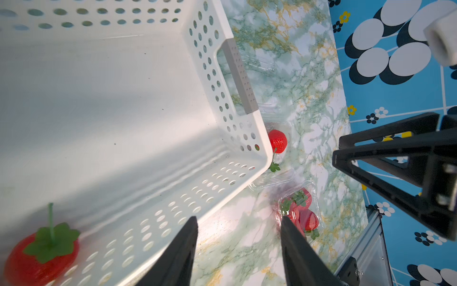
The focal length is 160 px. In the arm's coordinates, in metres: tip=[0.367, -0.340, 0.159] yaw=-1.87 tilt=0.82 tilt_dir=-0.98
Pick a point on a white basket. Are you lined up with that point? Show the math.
White basket: pixel (127, 141)
Where the gripper would land if lowered vertically: (175, 189)
Offset right in the picture ≈ -0.057 m
Offset up in the picture ≈ 0.057 m
Picture right, in the arm's axes = (cos(yaw), sin(yaw)) = (cos(-1.87), sin(-1.87)) = (-0.295, -0.956)
Picture up, in the arm's axes = (-sin(yaw), cos(yaw)) = (0.956, -0.295)
Move = offset right × picture right + offset up × picture up = -0.057 × (-0.295, -0.956) + 0.057 × (0.956, -0.295) = (0.071, 0.038) m
New position = tip + move = (0.367, -0.340) + (0.071, 0.038) = (0.438, -0.302) m
Length of the move = √(0.071² + 0.038²) = 0.081 m
Lined up (within 0.02 m)? 0.081 ≥ 0.02, so no
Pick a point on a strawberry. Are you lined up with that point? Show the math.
Strawberry: pixel (57, 241)
Where the gripper would land if lowered vertically: (175, 189)
Offset right in the picture ≈ -0.100 m
Offset up in the picture ≈ -0.028 m
Picture right, in the arm's axes = (cos(yaw), sin(yaw)) = (cos(-1.87), sin(-1.87)) = (-0.295, -0.956)
Picture up, in the arm's axes = (-sin(yaw), cos(yaw)) = (0.956, -0.295)
Move = offset right × picture right + offset up × picture up = -0.100 × (-0.295, -0.956) + (-0.028) × (0.956, -0.295) = (0.003, 0.104) m
New position = tip + move = (0.367, -0.340) + (0.003, 0.104) = (0.370, -0.236) m
Length of the move = √(0.003² + 0.104²) = 0.104 m
Lined up (within 0.02 m)? 0.104 ≥ 0.02, so no
